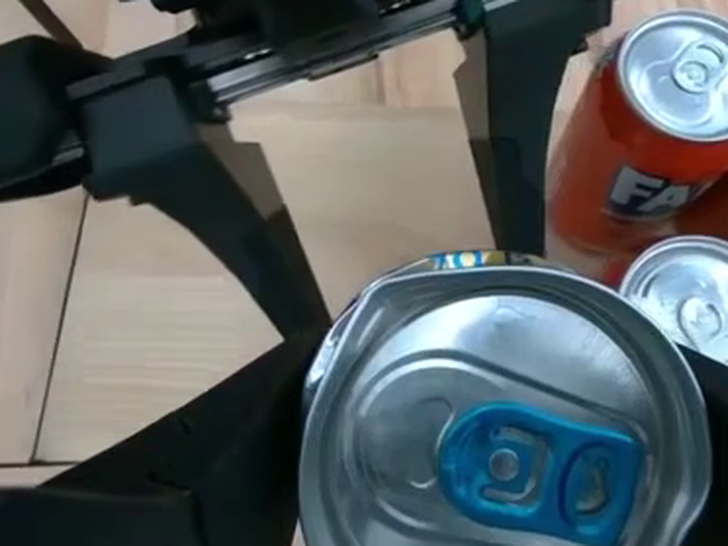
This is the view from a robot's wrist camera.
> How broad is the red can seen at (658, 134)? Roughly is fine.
approximately 59 mm
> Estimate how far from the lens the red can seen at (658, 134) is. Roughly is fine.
approximately 222 mm
